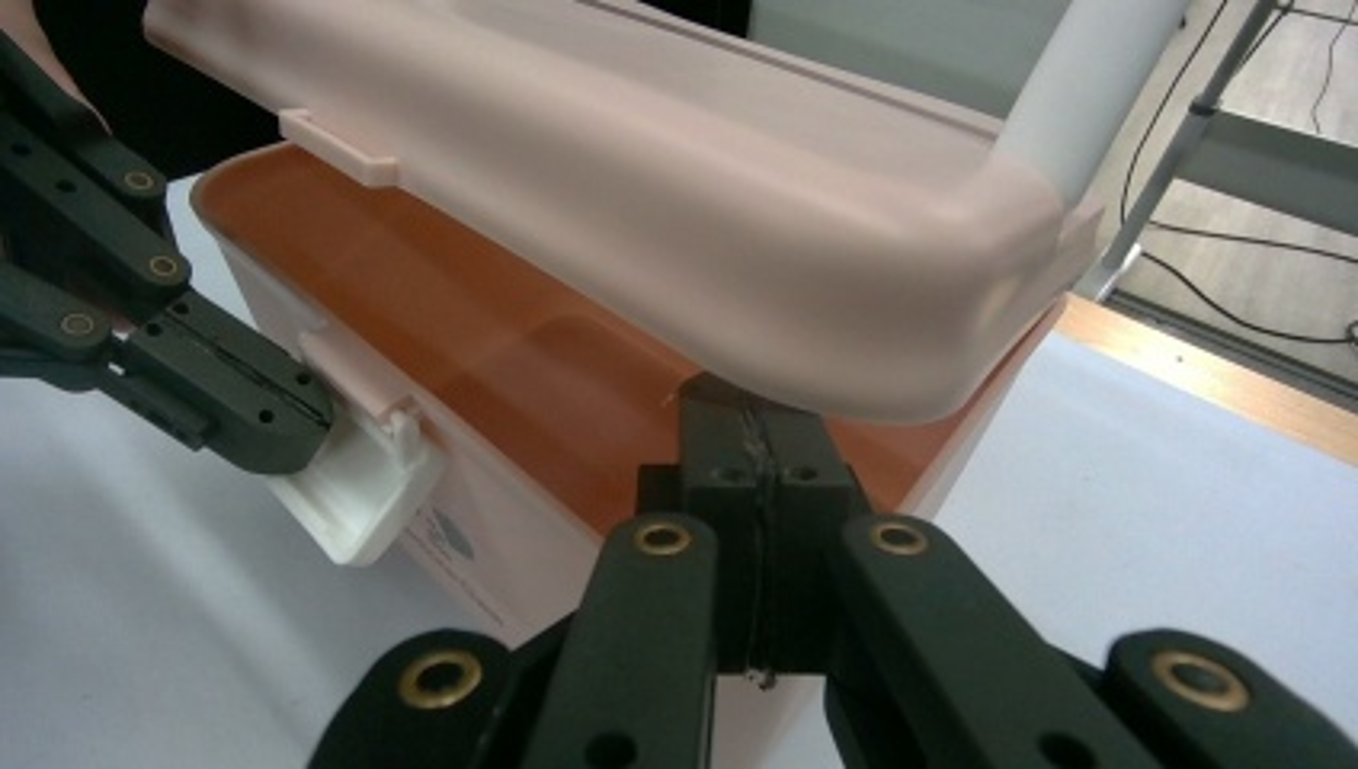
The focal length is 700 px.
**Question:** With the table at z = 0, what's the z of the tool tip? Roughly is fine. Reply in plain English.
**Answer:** The tips are 0.15 m up.

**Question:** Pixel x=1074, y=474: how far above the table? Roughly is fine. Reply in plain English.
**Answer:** It's 0.00 m up.

